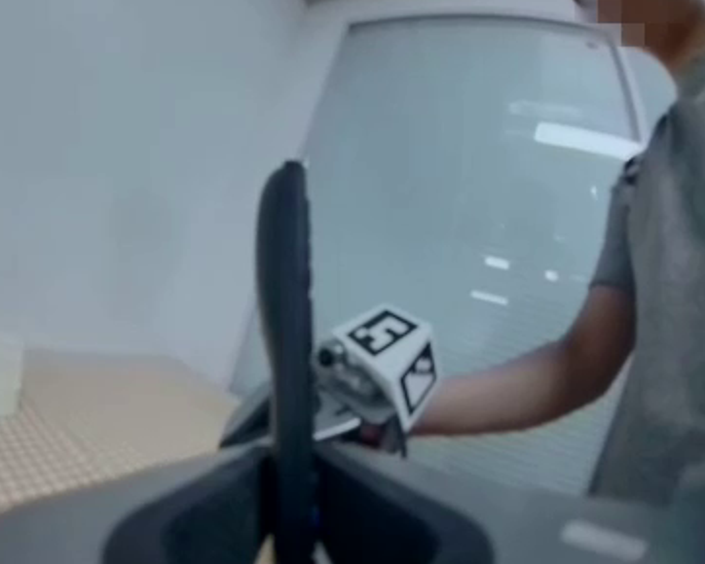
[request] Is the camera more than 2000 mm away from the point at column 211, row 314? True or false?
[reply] False.
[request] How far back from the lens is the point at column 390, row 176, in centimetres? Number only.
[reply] 90.3
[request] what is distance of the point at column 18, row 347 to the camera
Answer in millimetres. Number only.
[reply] 300
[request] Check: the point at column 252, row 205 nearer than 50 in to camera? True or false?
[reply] True.
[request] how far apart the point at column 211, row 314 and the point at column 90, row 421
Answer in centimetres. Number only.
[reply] 59.2
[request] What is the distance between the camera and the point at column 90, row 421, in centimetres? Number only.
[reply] 36.4
